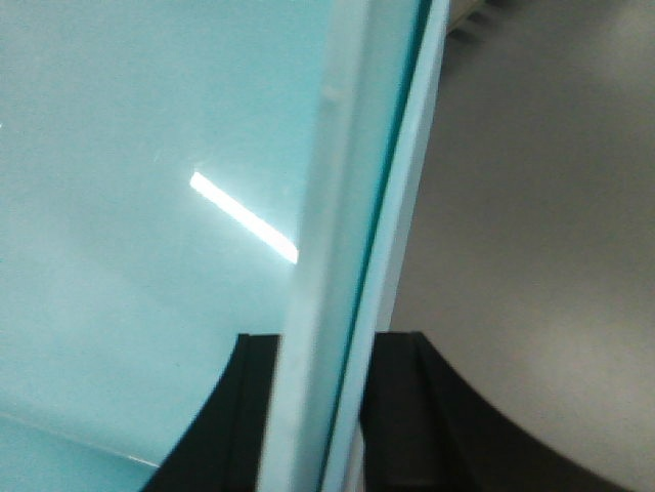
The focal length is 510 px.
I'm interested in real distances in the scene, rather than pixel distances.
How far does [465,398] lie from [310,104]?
14.9 centimetres

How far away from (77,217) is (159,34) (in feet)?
0.266

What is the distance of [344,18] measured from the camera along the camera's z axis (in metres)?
0.082

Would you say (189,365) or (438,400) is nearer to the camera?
(438,400)

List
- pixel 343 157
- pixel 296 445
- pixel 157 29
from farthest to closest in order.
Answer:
pixel 157 29 → pixel 343 157 → pixel 296 445

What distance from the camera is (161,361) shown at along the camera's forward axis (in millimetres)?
219

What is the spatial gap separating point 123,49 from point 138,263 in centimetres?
8.6

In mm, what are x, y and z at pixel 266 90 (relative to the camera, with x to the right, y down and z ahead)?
(-25, -56, 207)

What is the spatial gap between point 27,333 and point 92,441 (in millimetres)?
54

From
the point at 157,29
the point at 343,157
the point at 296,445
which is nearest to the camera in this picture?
the point at 296,445

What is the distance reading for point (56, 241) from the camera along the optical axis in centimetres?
21.1

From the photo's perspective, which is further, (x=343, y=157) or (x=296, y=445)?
(x=343, y=157)

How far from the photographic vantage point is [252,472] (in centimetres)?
7.2

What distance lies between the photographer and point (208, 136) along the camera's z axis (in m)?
0.205

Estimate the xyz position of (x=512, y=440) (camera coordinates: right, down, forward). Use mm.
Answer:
(27, 31, 74)

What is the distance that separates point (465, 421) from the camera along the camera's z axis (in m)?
0.078

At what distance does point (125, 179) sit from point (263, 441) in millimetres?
157

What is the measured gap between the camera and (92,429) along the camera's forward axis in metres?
0.219

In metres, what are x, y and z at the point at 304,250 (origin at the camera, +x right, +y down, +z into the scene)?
(-0.004, 0.004, 0.100)

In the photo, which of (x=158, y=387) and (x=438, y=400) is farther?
(x=158, y=387)

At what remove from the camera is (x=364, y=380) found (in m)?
0.094

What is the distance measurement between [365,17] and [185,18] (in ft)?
0.495

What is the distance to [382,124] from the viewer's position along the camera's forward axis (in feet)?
0.324
